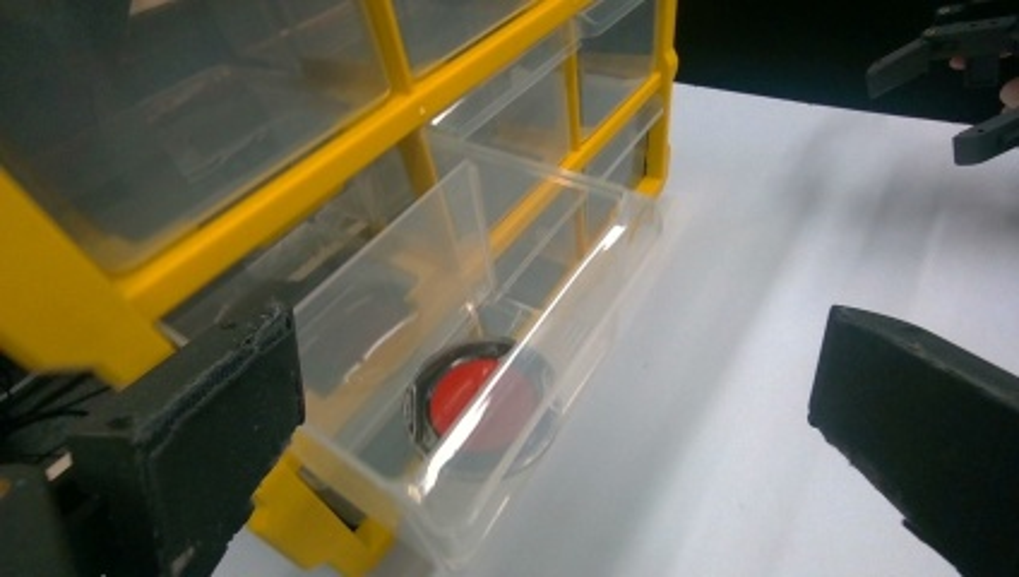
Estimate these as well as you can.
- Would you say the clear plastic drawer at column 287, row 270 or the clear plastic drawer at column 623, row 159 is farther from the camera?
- the clear plastic drawer at column 623, row 159
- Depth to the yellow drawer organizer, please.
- roughly 20.3 centimeters
